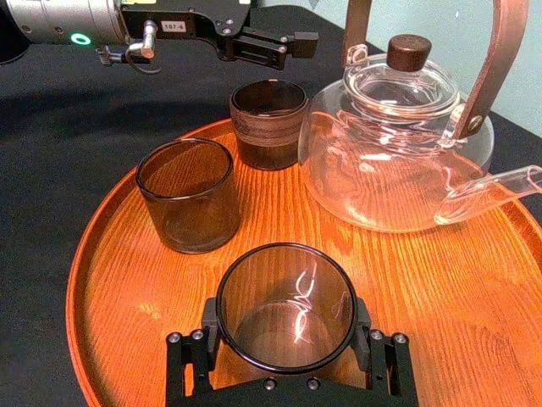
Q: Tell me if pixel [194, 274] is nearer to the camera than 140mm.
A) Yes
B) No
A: B
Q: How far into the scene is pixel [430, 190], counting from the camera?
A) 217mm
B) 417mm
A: A
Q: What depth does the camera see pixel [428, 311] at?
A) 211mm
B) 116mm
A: A
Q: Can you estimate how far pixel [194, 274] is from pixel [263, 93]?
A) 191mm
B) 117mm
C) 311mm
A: A
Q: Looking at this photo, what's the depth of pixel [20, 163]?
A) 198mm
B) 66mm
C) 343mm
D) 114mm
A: C
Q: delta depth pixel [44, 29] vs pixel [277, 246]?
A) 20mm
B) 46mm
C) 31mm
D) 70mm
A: D
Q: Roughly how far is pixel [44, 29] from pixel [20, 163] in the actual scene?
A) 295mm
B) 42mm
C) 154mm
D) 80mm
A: C
